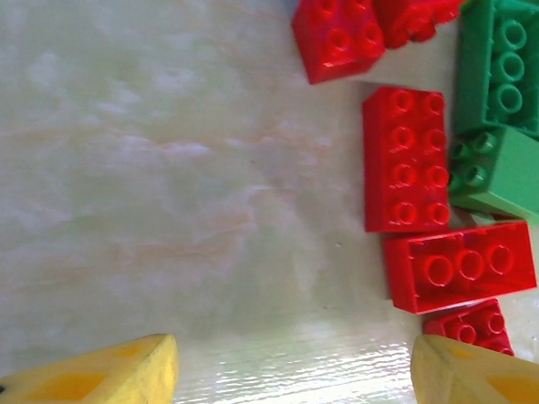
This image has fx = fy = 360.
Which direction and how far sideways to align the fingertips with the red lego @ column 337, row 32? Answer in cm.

Right: 1.7 cm

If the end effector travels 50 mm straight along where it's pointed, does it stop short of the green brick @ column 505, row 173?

Yes

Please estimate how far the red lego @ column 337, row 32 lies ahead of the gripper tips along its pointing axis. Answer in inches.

3.9 in

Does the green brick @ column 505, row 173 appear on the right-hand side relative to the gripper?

Yes

